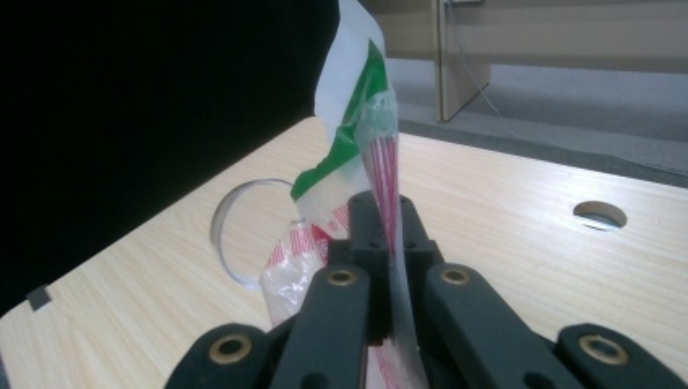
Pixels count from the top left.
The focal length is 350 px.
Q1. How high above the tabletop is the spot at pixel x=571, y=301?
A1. 0.0 cm

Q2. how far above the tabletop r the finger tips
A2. 23.0 cm

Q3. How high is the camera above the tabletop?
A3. 30.7 cm

